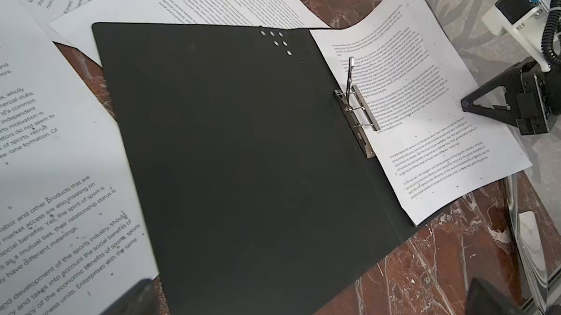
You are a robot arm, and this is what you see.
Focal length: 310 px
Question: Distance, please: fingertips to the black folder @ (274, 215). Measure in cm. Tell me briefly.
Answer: The black folder @ (274, 215) sits 21.7 cm from the gripper's fingertips.

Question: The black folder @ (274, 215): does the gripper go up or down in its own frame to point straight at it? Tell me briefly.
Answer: The gripper should go down.

